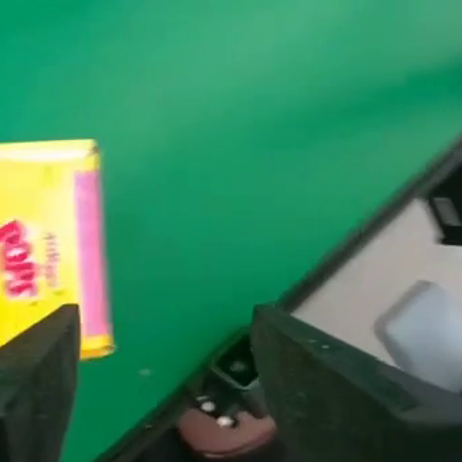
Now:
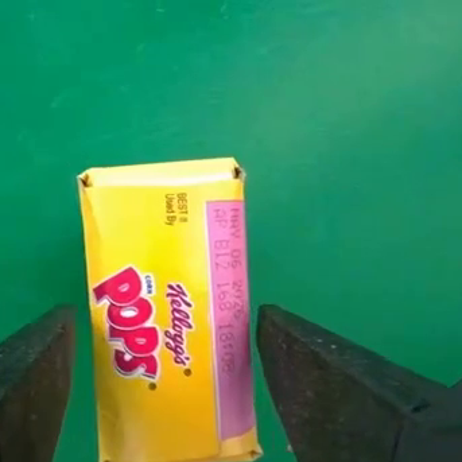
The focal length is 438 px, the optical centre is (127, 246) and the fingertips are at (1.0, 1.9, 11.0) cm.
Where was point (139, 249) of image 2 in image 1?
[21, 206]
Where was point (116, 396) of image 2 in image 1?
[8, 312]
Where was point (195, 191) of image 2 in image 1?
[64, 164]
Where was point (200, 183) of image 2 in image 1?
[67, 158]
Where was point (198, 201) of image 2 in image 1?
[66, 171]
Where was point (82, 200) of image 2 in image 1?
out of view
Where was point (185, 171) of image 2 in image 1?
[55, 149]
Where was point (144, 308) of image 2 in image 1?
[26, 249]
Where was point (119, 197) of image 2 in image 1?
[4, 168]
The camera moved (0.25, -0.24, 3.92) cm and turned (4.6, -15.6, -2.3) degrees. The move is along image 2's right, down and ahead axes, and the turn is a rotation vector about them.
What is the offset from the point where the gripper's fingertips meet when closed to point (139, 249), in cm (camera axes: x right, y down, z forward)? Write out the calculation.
In image 1: (21, 206)
Lens distortion: small
Corrected for the turn = (21, 206) rotated by (-4.6, 15.6, 2.3) degrees = (143, 240)
Disparity in y = 240 - 249 = -9 px, too small to triangulate
Depth ≈ 9.9 cm
Right of the camera = (x - centre x) * depth / focal length = (139 - 127) * 9.9 / 438 = 0.3 cm
Down from the camera = (y - centre y) * depth / focal length = (249 - 246) * 9.9 / 438 = 0.1 cm
Offset = (right, down, depth) - fingertips = (0.3, 0.1, 9.9) - (1.0, 1.9, 11.0) = (-0.7, -1.8, -1.1) cm
Between the fingers? no
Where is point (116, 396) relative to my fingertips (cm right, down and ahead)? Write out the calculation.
In image 1: (8, 312)
Lens distortion: small
Corrected for the turn = (8, 312) rotated by (-4.6, 15.6, 2.3) degrees = (126, 343)
Disparity in y = 343 - 396 = -53 px
Pixels from centre = 343 - 246 = 97 px
Depth = (focal length * move down - pixels from centre * move ahead) / disparity = (438 * (-0.24) - 97 * 3.92) / (-53) = (-105.12 - 380.24) / (-53) = -485.36 / (-53) = 9.2 cm
Right of the camera = (x - centre x) * depth / focal length = (116 - 127) * 9.2 / 438 = -0.2 cm
Down from the camera = (y - centre y) * depth / focal length = (396 - 246) * 9.2 / 438 = 3.2 cm
Offset = (right, down, depth) - fingertips = (-0.2, 3.2, 9.2) - (1.0, 1.9, 11.0) = (-1.2, 1.3, -1.8) cm
Between the fingers? yes
